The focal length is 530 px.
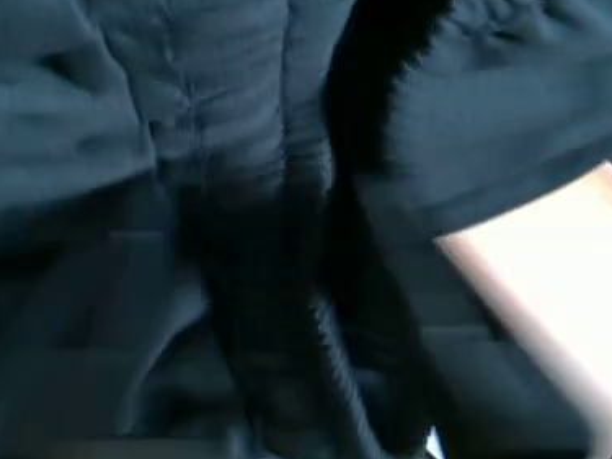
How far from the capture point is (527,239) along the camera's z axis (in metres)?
1.424

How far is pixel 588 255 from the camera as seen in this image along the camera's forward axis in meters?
1.453

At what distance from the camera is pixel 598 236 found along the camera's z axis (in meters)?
1.479

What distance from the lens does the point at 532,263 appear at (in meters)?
1.407

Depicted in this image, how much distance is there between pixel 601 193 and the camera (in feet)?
4.981

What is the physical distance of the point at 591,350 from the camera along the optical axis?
1.376 metres
